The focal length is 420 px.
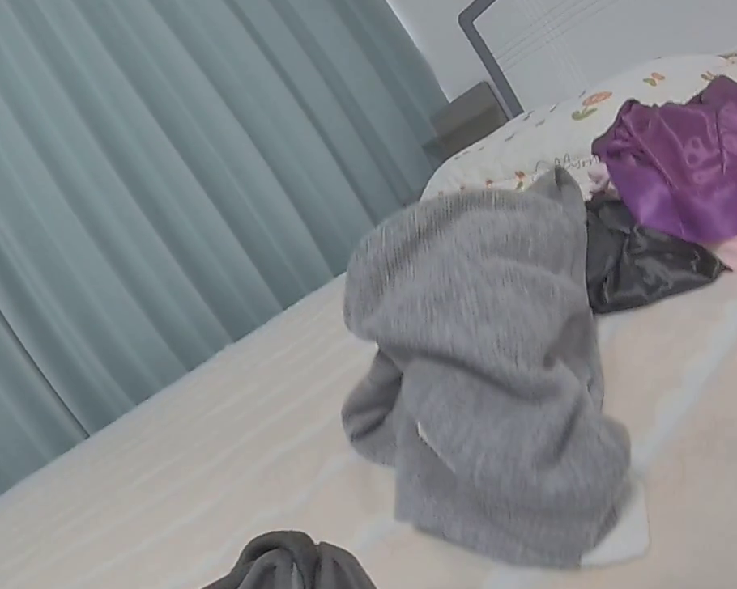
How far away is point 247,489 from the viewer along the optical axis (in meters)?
0.291

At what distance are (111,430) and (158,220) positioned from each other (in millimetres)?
654

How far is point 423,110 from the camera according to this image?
149.9 centimetres

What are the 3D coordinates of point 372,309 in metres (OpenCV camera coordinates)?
(0.002, 0.008, 0.237)

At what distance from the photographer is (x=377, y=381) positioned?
0.273 metres

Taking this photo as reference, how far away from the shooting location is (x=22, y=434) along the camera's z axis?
1.052 m

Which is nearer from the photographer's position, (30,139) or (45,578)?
(45,578)

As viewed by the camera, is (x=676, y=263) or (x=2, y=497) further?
(x=2, y=497)

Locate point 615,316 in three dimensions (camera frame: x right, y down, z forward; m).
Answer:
(0.166, 0.012, 0.267)

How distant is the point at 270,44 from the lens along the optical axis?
1.278m

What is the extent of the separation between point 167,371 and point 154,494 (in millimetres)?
939

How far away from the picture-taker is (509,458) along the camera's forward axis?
131 millimetres

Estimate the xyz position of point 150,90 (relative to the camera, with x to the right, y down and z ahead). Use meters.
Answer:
(-0.659, -0.662, 1.145)

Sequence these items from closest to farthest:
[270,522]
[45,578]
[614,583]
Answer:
[614,583] < [270,522] < [45,578]

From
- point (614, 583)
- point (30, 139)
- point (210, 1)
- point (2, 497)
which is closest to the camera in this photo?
point (614, 583)

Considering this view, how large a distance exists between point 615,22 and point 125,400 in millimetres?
1647

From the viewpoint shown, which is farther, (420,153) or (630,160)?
(420,153)

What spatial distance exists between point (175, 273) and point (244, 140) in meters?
0.474

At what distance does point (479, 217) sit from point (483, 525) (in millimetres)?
170

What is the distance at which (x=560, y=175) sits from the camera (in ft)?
1.096

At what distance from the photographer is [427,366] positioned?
185mm

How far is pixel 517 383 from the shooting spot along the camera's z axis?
14.7 cm

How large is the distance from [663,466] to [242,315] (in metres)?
1.238
